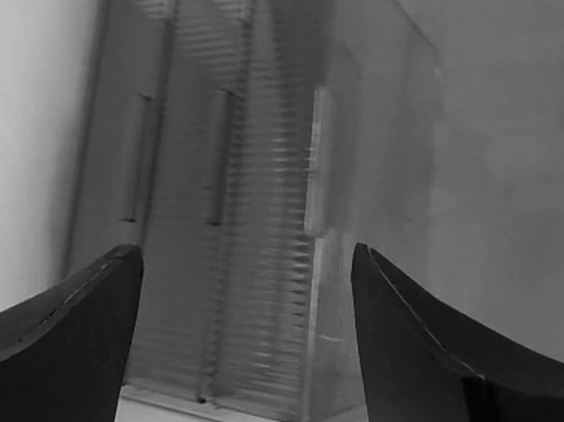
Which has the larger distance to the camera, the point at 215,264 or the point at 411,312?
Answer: The point at 215,264 is more distant.
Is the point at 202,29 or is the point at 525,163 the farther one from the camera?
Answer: My answer is the point at 525,163.
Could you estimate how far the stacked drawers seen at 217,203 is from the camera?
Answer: I'd estimate 295 millimetres.
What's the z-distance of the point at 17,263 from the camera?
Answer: Somewhere near 311 millimetres.
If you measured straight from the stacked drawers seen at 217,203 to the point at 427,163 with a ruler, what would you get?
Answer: Around 199 millimetres.
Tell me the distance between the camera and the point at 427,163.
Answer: 433 millimetres or so.
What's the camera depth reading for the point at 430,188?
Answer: Roughly 428 millimetres.
